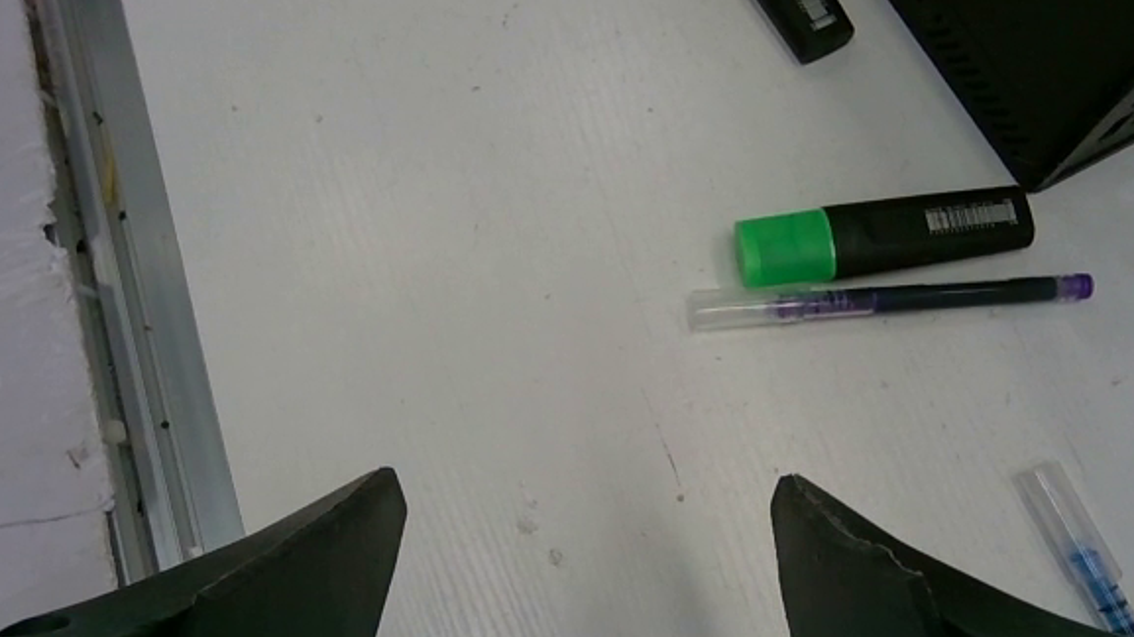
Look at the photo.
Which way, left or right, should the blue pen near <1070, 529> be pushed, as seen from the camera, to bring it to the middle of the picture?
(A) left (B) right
(A)

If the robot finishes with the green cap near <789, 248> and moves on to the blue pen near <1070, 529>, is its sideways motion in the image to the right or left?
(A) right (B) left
(A)

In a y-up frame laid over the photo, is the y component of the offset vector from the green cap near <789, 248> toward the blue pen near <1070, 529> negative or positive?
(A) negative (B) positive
(A)

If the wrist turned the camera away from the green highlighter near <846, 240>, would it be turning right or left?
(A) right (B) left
(B)

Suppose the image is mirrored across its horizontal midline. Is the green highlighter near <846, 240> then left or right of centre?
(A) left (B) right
(B)

